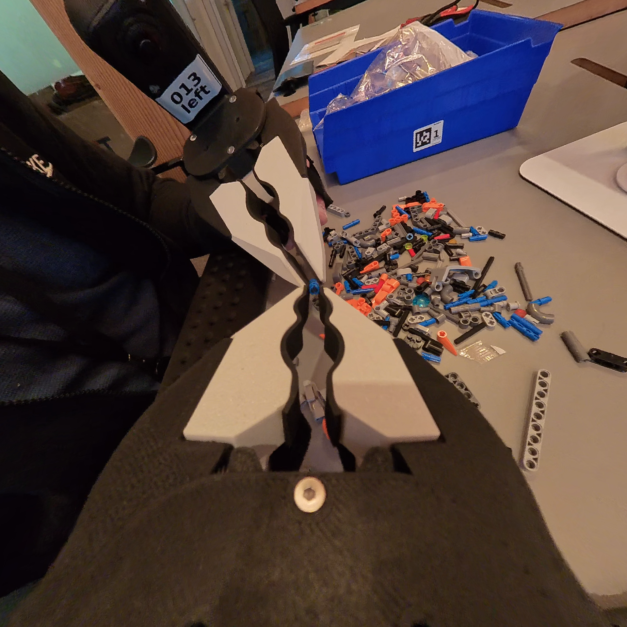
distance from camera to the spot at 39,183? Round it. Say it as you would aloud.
twenty-three centimetres

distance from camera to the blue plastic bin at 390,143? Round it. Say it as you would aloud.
thirty-eight centimetres

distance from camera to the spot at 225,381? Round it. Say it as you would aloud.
eight centimetres

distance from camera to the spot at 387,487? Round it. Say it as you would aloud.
five centimetres

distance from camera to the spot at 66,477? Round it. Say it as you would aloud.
twenty-one centimetres

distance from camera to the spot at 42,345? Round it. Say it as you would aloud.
twenty-two centimetres

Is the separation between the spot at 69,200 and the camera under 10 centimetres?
no

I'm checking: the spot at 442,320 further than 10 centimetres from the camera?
yes

